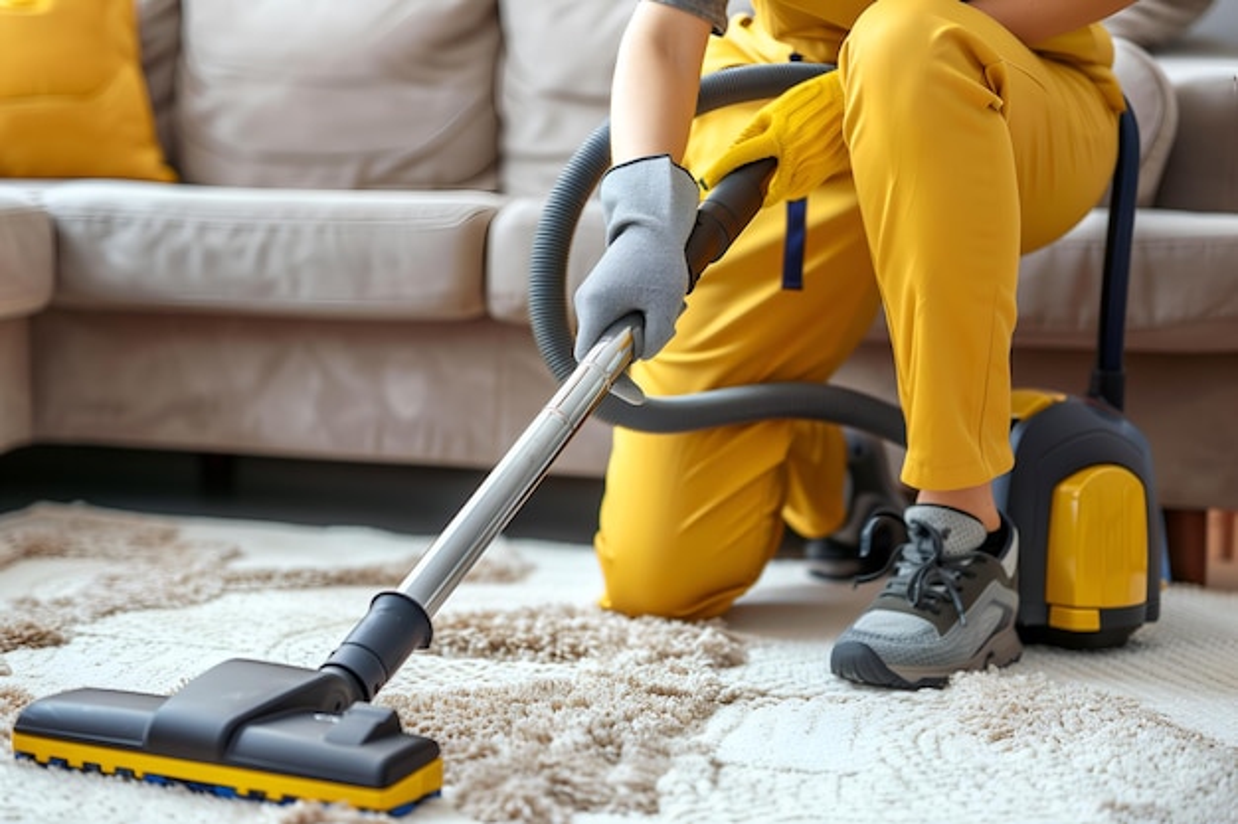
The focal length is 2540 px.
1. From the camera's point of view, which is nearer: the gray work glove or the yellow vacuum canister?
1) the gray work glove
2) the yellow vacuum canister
1)
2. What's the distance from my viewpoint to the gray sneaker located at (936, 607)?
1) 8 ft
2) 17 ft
1)
